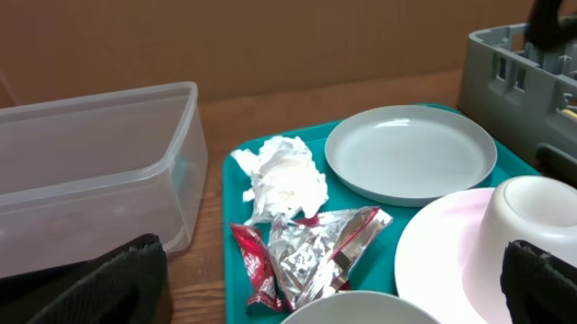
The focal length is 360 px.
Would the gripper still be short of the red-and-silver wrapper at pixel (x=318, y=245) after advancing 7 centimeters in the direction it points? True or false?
True.
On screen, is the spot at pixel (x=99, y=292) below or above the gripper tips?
Below.
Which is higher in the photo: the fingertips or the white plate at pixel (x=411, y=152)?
The white plate at pixel (x=411, y=152).
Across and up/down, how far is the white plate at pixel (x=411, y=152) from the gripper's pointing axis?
Right by 8.8 centimeters and down by 13.8 centimeters.
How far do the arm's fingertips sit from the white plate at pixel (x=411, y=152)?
Approximately 33.6 centimeters.
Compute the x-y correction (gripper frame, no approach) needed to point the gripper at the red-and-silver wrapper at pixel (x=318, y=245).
Left by 1.3 centimeters and down by 13.0 centimeters.
